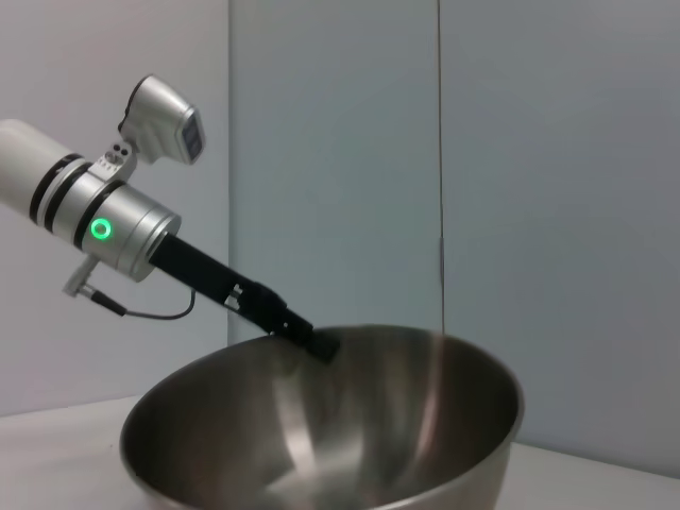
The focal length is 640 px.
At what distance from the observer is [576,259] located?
1.916ft

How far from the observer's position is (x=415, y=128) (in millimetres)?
717

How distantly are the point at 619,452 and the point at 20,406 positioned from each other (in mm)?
643

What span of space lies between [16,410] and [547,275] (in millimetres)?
608

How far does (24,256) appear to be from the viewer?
753 mm

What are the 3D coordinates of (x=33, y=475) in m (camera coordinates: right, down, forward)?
(-0.259, 0.181, 0.536)

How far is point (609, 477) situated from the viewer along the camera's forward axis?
532 mm

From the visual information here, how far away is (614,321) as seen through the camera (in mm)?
560

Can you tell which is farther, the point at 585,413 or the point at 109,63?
the point at 109,63

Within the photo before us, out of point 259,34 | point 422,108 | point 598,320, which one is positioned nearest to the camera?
point 598,320

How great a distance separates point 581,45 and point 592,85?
3.9 cm

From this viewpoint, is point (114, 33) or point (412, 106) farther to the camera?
point (114, 33)

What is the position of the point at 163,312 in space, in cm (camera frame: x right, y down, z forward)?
(-25.2, 7.7, 88.2)

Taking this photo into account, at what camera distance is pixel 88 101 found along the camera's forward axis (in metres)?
0.808

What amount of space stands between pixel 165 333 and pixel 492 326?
0.463 m

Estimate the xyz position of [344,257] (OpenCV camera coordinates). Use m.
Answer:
(-0.003, 0.001, 0.796)

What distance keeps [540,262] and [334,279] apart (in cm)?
28.3

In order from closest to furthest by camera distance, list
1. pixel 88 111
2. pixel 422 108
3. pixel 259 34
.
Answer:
1. pixel 422 108
2. pixel 88 111
3. pixel 259 34

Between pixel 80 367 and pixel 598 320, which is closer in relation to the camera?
pixel 598 320

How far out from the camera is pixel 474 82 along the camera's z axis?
0.661 metres

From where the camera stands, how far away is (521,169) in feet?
2.043

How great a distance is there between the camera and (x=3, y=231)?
737 mm

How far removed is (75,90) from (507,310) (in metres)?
0.576
